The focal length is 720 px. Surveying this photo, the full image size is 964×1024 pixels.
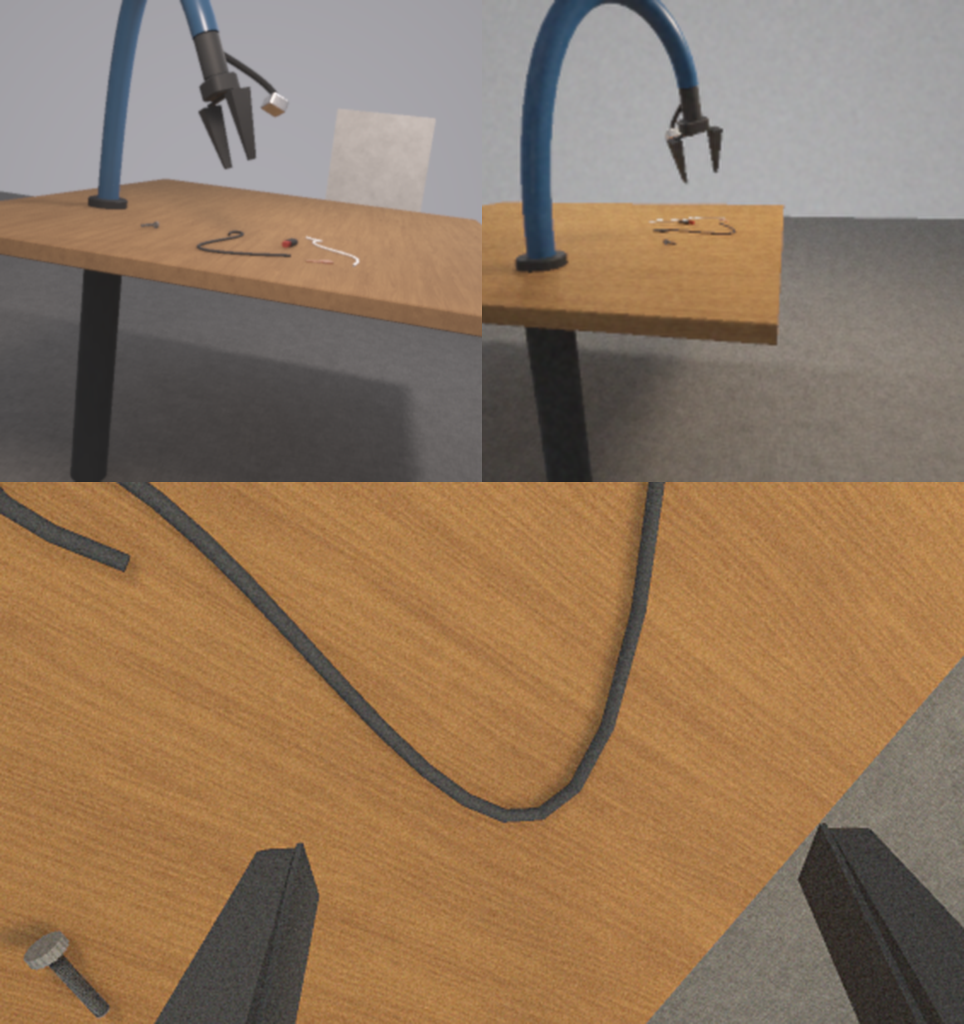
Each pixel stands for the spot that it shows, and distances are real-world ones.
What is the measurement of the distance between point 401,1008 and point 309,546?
0.204m

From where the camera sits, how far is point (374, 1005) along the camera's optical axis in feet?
1.044

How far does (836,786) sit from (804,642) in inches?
3.07

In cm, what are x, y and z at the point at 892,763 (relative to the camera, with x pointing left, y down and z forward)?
(-72.3, 1.9, 128.9)

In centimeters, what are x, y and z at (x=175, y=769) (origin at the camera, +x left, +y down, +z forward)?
(10.7, 0.6, 25.1)

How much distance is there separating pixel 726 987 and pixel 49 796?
1.397 metres

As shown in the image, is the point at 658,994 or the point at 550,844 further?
the point at 658,994

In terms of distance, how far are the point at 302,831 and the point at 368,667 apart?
0.228ft

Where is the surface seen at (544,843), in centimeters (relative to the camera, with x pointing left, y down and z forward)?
(-2.7, 3.8, 30.6)

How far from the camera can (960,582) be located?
0.308 m

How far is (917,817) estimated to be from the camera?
1.361m

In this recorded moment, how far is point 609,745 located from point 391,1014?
15.4 cm

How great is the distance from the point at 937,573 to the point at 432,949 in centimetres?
26.4

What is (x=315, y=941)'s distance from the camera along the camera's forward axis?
0.296m

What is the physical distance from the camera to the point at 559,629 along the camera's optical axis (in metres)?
0.268

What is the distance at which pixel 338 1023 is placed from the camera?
0.317 meters

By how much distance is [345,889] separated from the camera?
0.949 feet

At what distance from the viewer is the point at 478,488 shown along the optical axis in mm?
239

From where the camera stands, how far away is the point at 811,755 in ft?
1.070
